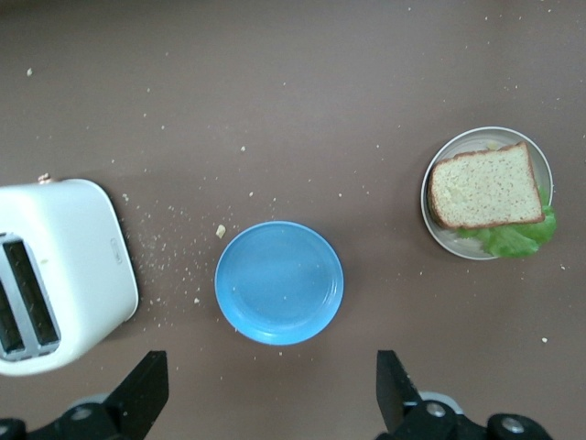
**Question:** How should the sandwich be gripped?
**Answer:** Gently, without squashing the bread.

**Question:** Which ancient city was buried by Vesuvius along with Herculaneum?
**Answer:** Pompeii was buried by the eruption of Vesuvius in AD 79.

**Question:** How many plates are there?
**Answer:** There are two plates.

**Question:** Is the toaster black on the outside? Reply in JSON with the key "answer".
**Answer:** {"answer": "no"}

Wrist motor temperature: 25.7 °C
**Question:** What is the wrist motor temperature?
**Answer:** The wrist motor temperature is 25.7 °C.

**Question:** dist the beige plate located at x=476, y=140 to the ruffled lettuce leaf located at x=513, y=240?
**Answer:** 0.157 meters

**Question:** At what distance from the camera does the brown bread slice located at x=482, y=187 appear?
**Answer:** 0.493 meters

